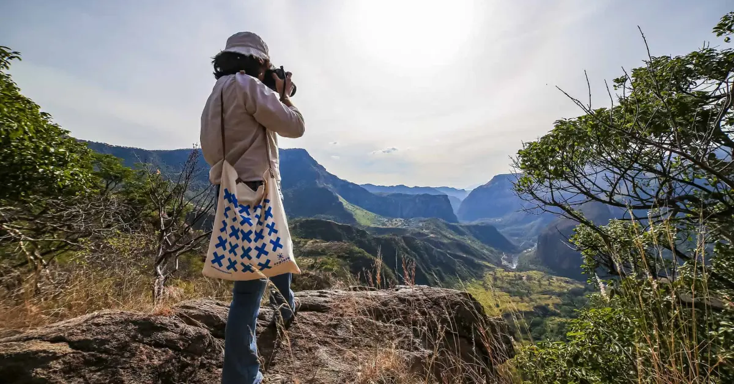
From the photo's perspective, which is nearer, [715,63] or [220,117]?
[220,117]

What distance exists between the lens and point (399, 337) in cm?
347

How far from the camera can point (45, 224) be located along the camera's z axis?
4.82 meters

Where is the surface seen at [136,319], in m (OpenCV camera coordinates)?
(-1.88, 1.04, 2.25)

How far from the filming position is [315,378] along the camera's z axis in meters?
2.49

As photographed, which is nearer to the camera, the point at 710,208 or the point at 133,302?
the point at 133,302

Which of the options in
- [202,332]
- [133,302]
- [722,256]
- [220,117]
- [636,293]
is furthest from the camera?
[722,256]

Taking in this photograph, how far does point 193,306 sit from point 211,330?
44 centimetres

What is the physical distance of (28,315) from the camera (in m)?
2.41

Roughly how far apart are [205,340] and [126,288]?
2.13 metres

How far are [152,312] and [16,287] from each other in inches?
70.9

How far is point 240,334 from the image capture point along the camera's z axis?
173cm

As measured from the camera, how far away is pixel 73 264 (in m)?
4.76

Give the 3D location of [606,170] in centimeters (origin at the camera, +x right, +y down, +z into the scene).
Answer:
(459, -42, 528)

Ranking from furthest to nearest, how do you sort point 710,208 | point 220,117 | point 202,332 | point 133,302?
point 710,208
point 133,302
point 202,332
point 220,117

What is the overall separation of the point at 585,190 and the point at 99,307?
8.72 m

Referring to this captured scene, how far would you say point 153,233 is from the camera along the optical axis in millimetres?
9070

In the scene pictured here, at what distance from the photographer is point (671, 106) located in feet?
14.2

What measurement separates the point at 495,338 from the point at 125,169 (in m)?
15.6

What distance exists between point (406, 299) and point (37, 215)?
6.72 m

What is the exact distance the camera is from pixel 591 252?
7.39 m

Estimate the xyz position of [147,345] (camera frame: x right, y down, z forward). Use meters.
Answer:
(-1.70, 1.19, 2.14)
